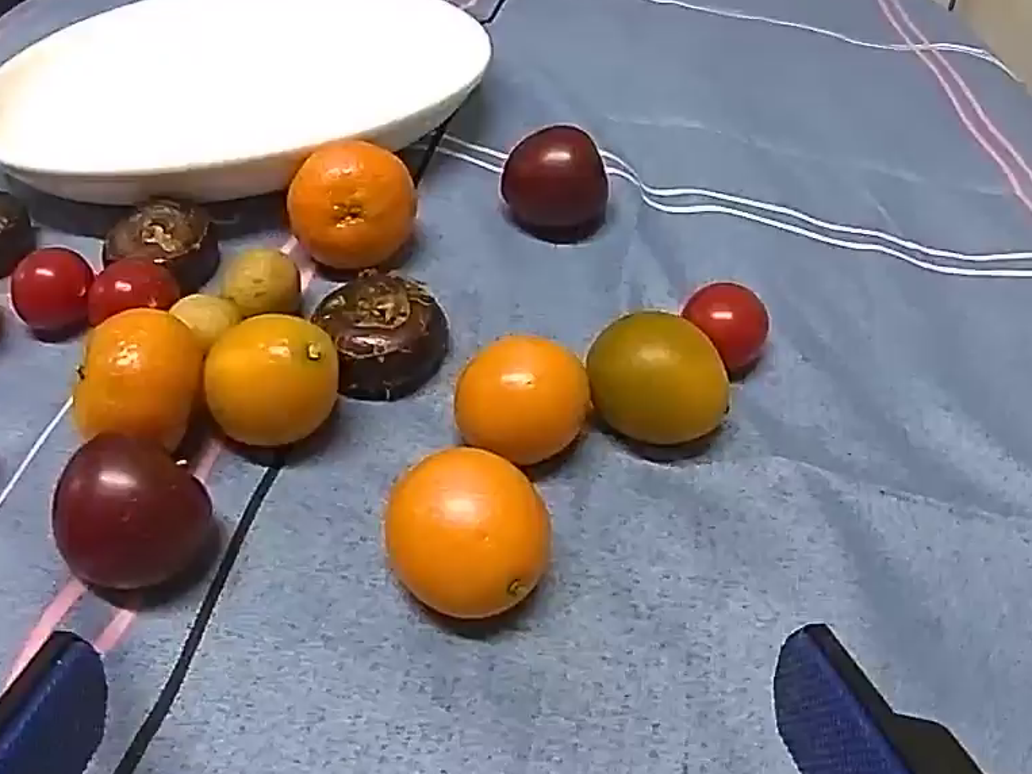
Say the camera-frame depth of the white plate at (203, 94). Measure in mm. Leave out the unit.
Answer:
400
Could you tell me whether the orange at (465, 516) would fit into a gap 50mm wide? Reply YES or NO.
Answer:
YES
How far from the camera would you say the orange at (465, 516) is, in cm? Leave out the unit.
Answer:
18.0
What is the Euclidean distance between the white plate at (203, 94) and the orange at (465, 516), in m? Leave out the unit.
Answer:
0.315
